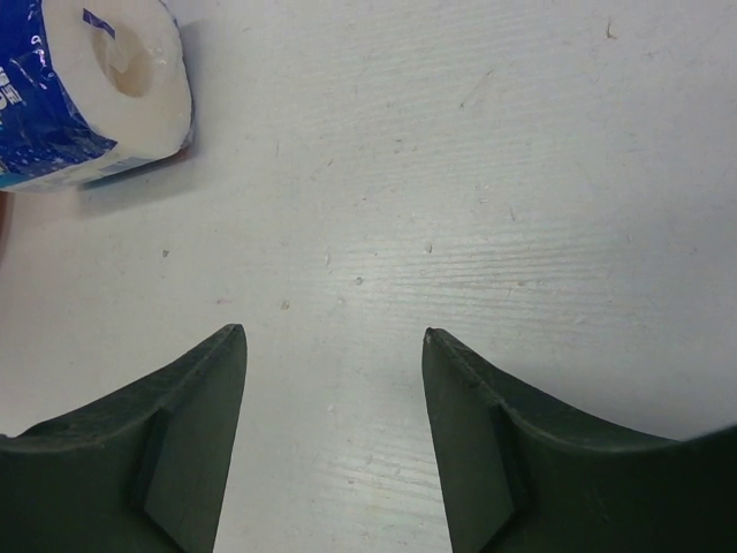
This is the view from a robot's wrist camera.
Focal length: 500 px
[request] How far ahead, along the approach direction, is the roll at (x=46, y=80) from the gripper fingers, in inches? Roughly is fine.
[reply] 5
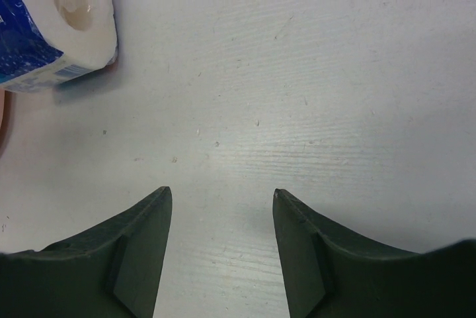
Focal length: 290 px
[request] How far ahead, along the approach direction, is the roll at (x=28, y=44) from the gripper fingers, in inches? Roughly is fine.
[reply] 5
